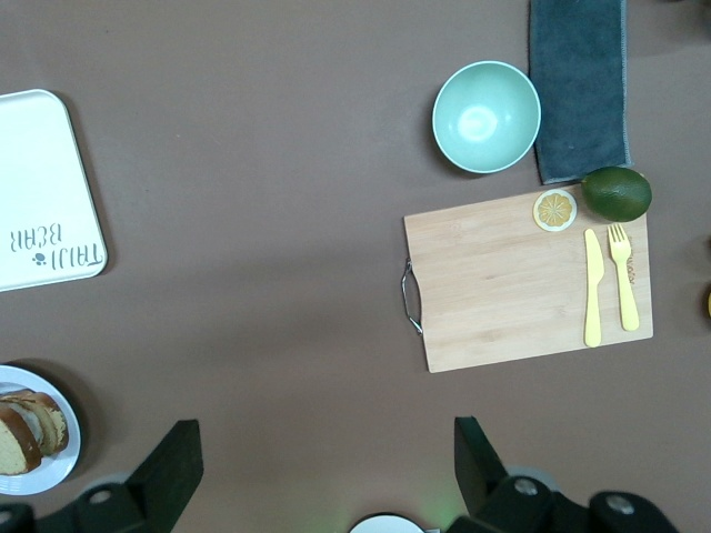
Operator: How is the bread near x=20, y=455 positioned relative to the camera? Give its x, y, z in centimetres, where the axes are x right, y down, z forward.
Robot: -46.8, 26.1, 59.2
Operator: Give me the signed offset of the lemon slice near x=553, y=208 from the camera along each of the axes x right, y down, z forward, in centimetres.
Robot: 26.8, -8.2, 58.6
